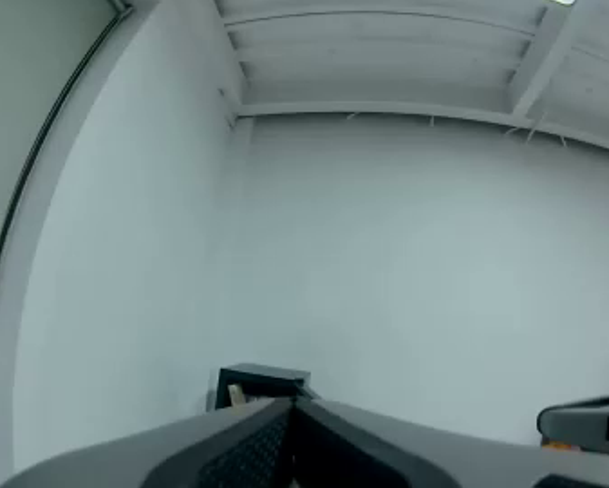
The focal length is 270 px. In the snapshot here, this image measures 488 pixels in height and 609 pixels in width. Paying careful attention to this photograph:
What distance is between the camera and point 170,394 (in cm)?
121.6

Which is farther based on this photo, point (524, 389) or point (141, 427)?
point (524, 389)

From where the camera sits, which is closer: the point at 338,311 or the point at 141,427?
the point at 141,427

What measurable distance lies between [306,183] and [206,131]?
702mm

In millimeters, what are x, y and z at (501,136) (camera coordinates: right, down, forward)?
(1430, -798, 1711)

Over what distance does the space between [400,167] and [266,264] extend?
105.4 centimetres

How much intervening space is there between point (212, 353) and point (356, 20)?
205.4cm

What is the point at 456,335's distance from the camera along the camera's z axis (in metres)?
1.34

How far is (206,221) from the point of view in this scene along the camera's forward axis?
1.62m

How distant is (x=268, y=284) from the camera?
1.55 meters

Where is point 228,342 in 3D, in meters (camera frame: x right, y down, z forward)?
(-0.434, 0.566, 1.458)

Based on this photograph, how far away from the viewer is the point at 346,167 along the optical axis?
5.730ft

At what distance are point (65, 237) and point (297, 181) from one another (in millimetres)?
1333

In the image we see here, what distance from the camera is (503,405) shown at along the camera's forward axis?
1171 millimetres

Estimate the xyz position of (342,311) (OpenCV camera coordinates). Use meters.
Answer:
(0.211, 0.369, 1.452)

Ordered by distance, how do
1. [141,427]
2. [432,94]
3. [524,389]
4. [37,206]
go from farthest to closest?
[432,94], [524,389], [141,427], [37,206]

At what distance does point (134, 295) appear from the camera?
1.01 meters

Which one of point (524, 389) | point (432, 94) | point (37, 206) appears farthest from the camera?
point (432, 94)

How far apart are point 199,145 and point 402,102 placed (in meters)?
1.30

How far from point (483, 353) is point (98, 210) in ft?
6.29

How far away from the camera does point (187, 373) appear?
1356mm

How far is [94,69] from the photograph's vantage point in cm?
82.6

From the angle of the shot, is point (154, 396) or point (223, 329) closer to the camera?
point (154, 396)
